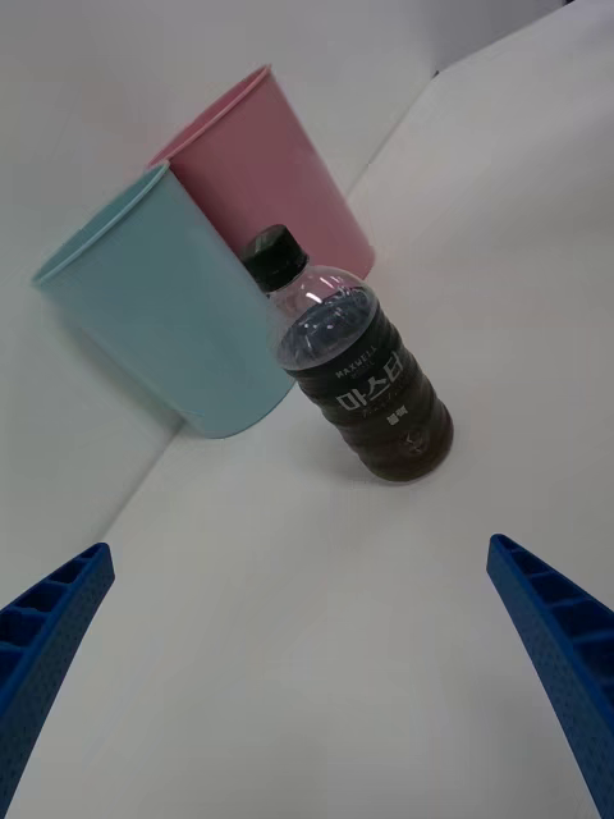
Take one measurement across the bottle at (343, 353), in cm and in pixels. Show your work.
Physical span ≈ 6.5 cm
Opposite edges: (300, 390), (387, 317)
Span in the image = √((387 − 300)² + (390 − 317)²) = 114 px
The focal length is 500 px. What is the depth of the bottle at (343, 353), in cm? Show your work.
Depth = focal length × physical span / span in the image = 500 × 6.5 / 114 = 28.5 cm
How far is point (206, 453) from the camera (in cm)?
52.6
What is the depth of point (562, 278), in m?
0.374
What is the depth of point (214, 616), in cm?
36.9
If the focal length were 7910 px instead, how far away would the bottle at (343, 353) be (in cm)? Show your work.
Depth = focal length × physical span / span in the image = 7910 × 6.5 / 114 = 451.0 cm
